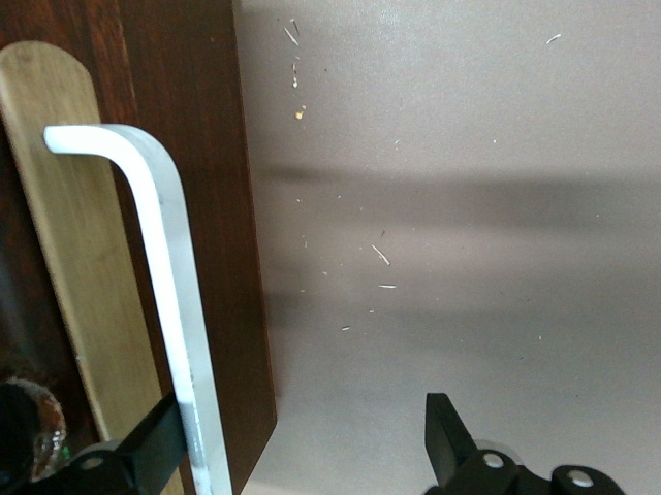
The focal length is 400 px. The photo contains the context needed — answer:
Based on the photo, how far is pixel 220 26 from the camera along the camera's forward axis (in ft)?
0.728

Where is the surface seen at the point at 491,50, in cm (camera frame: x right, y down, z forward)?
(8.3, -10.7, 21.0)

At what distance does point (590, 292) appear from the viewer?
0.787 ft

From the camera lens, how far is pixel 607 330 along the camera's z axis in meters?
0.245

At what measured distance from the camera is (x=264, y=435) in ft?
1.040

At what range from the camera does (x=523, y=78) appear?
8.30 inches

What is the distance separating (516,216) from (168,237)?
0.644 feet

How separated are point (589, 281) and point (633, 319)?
0.118 ft

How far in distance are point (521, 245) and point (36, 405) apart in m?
0.243

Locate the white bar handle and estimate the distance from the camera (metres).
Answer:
(155, 259), 0.122 metres

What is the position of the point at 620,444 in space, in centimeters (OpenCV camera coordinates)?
(19.5, 13.1, 27.0)

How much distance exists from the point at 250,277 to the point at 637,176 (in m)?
0.238

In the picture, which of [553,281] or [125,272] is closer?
[125,272]

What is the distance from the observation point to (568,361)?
10.18 inches

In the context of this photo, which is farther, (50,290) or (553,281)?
(553,281)

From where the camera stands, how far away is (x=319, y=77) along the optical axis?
0.777ft

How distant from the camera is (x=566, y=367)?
260mm

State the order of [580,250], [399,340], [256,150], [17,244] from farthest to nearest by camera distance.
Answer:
[399,340]
[256,150]
[580,250]
[17,244]
